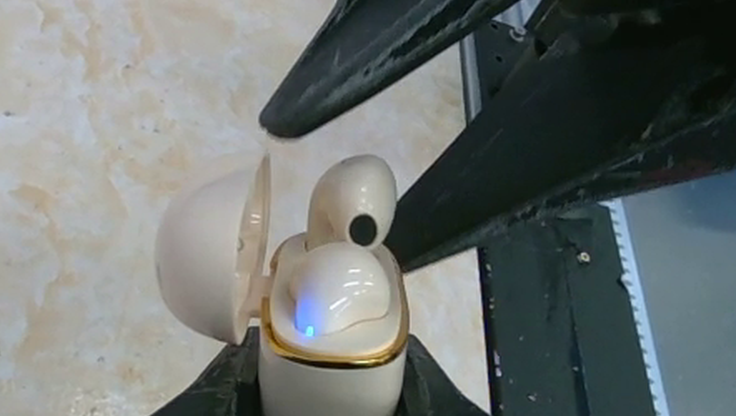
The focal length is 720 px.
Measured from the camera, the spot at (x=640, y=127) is 0.128 meters away.
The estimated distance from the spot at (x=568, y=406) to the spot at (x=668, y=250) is 0.187 meters.
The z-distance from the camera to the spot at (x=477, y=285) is 0.474 meters.
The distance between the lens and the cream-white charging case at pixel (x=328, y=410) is 0.099 meters.
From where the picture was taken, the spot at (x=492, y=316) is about 0.462 meters away.
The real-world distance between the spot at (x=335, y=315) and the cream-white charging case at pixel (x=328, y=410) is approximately 0.013 meters.
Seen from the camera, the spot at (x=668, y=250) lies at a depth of 0.566 meters.
